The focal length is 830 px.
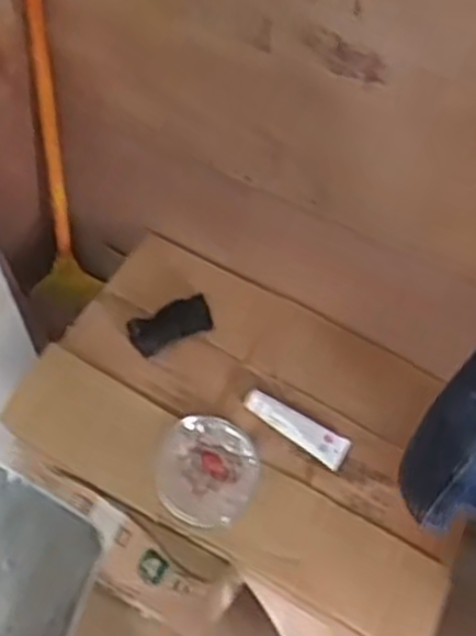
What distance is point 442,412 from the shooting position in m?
0.770

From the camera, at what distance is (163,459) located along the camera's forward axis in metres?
1.248

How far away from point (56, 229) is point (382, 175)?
0.655 metres

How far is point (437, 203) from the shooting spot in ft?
3.935

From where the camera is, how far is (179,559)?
1231 mm

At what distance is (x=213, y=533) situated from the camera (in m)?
1.232

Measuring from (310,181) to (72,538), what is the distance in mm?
939

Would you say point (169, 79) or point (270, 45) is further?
point (169, 79)

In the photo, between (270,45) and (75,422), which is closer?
(270,45)

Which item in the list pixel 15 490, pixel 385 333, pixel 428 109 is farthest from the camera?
pixel 385 333

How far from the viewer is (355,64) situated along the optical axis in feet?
3.443

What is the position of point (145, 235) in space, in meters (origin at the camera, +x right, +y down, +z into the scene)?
(-0.169, -0.150, 1.507)

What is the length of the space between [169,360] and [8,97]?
1.603 feet

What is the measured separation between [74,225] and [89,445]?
0.460 m

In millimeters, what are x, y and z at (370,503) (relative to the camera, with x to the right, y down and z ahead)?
(195, 268, 1288)

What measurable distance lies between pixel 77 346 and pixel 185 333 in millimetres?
176

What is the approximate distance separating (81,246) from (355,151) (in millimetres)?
648

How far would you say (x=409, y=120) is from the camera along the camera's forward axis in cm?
109.5

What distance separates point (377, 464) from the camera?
1.324 m

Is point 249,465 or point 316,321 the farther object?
point 316,321

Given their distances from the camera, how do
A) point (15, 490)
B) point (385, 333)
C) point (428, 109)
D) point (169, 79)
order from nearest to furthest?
point (15, 490) < point (428, 109) < point (169, 79) < point (385, 333)

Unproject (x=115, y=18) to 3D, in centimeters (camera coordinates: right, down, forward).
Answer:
(-17.9, -43.6, 116.1)

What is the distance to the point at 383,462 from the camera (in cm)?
132.7
